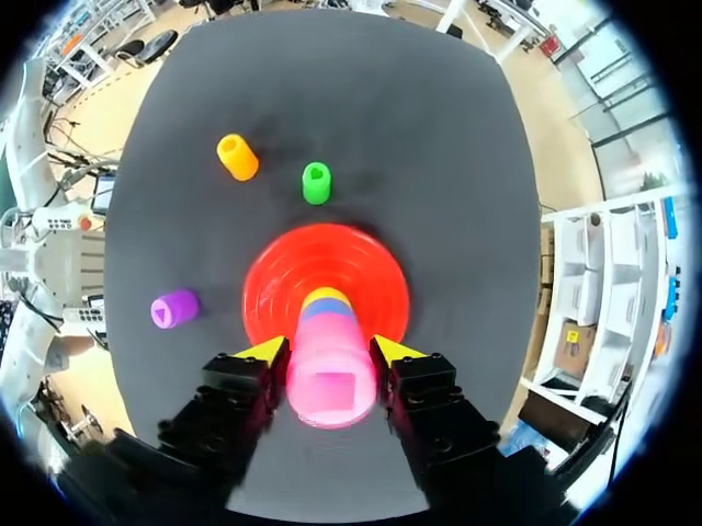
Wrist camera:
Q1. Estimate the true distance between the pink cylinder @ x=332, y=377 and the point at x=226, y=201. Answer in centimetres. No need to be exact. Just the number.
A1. 23

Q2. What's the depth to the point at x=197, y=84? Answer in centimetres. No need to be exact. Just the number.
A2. 23

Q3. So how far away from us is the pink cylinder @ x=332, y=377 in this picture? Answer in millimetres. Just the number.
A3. 73

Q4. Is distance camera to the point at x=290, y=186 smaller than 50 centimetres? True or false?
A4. true

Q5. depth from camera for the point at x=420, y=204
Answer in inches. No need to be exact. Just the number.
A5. 10

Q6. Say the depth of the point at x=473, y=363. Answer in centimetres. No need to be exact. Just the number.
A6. 26

